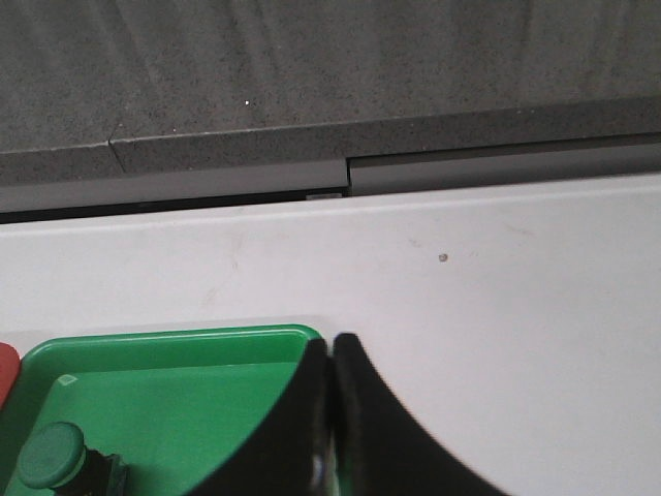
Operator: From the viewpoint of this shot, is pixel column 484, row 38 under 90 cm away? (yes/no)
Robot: Yes
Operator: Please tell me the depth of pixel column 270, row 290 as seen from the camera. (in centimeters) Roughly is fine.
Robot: 47 cm, roughly.
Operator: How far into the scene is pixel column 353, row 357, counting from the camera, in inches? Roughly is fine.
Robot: Around 4 in.
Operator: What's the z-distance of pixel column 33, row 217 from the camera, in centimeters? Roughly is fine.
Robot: That's 59 cm.
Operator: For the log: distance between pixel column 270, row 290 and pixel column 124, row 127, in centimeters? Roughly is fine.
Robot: ~22 cm
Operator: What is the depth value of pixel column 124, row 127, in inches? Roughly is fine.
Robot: It's about 20 in away.
